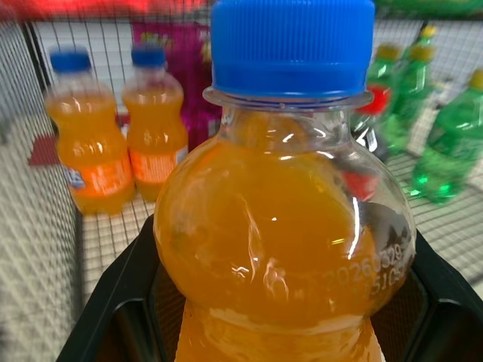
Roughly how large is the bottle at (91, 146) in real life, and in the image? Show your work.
Real size: about 16.1 cm
Edge pixels: (65, 47), (109, 213)
Size in pixels = sqrt((109 - 65)^2 + (213 - 47)^2) = 172 px
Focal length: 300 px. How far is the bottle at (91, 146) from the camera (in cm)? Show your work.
Depth = focal length * real size / size in pixels = 300 * 16.1 / 172 = 28.1 cm
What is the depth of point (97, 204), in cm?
30.5
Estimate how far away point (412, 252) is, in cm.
6.7
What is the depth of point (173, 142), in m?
0.299
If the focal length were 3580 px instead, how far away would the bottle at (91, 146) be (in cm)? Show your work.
Depth = focal length * real size / size in pixels = 3580 * 16.1 / 172 = 335.1 cm
